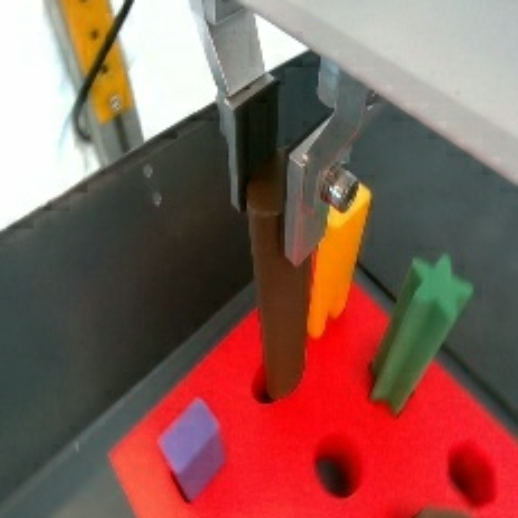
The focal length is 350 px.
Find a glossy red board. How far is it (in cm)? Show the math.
Pixel: (445, 451)
Opposite edges: (135, 428), (503, 428)
Apparent size = 503 − 135 = 368 px
Real size ≈ 28.1 cm
Distance from the camera = focal length × real size ÷ apparent size = 350 × 28.1 ÷ 368 = 26.7 cm
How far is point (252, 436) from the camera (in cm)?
26.3
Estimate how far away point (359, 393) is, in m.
0.279
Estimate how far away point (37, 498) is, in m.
0.286
